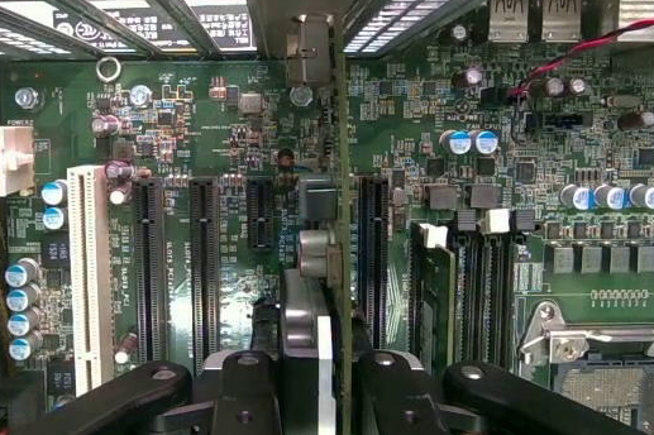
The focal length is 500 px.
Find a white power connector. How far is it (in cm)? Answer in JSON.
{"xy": [15, 139], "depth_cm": 16.8}
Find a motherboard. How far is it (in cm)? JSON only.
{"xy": [515, 240], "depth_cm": 17.2}
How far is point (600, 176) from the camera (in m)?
0.184
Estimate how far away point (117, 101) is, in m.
0.181
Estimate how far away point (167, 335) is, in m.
0.185
